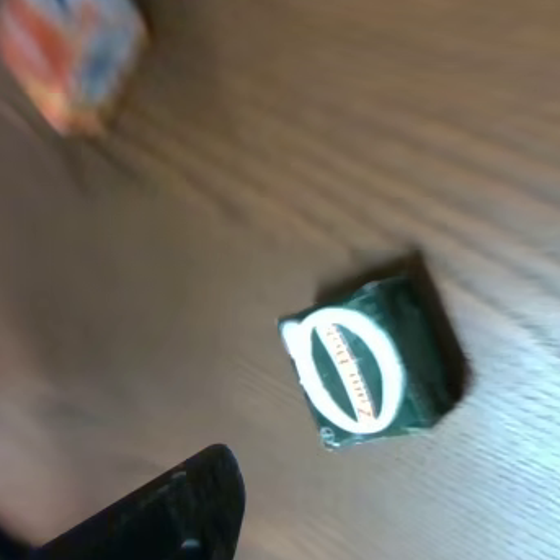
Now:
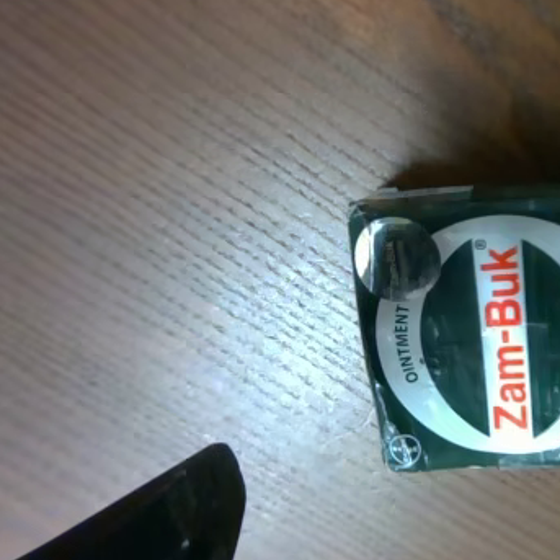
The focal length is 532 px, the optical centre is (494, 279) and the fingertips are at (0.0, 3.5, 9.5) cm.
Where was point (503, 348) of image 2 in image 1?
[349, 375]
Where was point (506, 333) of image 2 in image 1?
[346, 367]
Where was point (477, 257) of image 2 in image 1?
[325, 333]
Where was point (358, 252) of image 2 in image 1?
[282, 339]
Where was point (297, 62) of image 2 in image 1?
[270, 260]
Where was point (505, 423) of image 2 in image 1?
[362, 415]
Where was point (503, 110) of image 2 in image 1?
[346, 255]
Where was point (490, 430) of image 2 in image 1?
[358, 420]
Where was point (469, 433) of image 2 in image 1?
[351, 423]
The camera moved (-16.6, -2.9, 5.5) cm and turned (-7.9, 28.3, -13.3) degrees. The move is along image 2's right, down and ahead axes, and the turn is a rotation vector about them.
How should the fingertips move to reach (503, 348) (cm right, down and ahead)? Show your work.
Same point in image 1: (349, 375)
Lens distortion: small
Corrected for the turn = (349, 375) rotated by (7.9, -28.3, 13.3) degrees = (-22, 234)
Parallax in x = -22 - 503 = -525 px
Pixels from centre = -22 - 494 = -516 px
Depth = (focal length × move right - pixels from centre × move ahead) / parallax = (532 × (-16.6) - (-516) × 5.5) / (-525) = (-8831.2 - (-2838)) / (-525) = -5993.2 / (-525) = 11.4 cm
Right of the camera = (x - centre x) × depth / focal length = (503 - 494) × 11.4 / 532 = 0.2 cm
Down from the camera = (y - centre y) × depth / focal length = (348 - 279) × 11.4 / 532 = 1.5 cm
From the fingertips = (right, down, depth) - fingertips = (0.2, 1.5, 11.4) - (0.0, 3.5, 9.5) = (0.2, -2.0, 1.9) cm
If I closed now, would that point be between the fingertips? no
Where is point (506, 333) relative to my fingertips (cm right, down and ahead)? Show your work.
Same point in image 1: (346, 367)
Lens distortion: small
Corrected for the turn = (346, 367) rotated by (7.9, -28.3, 13.3) degrees = (-26, 223)
Parallax in x = -26 - 506 = -532 px
Pixels from centre = -26 - 494 = -520 px
Depth = (focal length × move right - pixels from centre × move ahead) / parallax = (532 × (-16.6) - (-520) × 5.5) / (-532) = (-8831.2 - (-2860)) / (-532) = -5971.2 / (-532) = 11.2 cm
Right of the camera = (x - centre x) × depth / focal length = (506 - 494) × 11.2 / 532 = 0.3 cm
Down from the camera = (y - centre y) × depth / focal length = (333 - 279) × 11.2 / 532 = 1.1 cm
From the fingertips = (right, down, depth) - fingertips = (0.3, 1.1, 11.2) - (0.0, 3.5, 9.5) = (0.3, -2.4, 1.7) cm
If I closed now, would that point be between the fingertips? no
